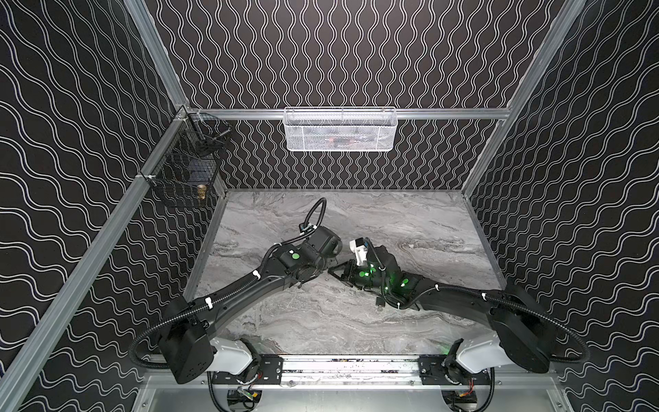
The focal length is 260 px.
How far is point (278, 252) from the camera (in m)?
0.556
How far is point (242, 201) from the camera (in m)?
1.190
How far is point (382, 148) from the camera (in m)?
0.928
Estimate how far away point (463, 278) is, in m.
0.947
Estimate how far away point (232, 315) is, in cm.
45.9
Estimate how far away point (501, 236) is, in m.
1.003
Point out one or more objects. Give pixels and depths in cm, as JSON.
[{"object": "black wire basket", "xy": [184, 174], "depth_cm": 94.8}, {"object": "aluminium base rail", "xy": [354, 371], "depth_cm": 77.0}]
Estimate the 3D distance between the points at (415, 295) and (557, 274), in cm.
49.4
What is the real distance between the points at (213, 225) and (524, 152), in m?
1.256
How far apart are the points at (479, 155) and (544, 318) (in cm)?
87.3
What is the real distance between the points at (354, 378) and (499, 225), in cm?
79.3
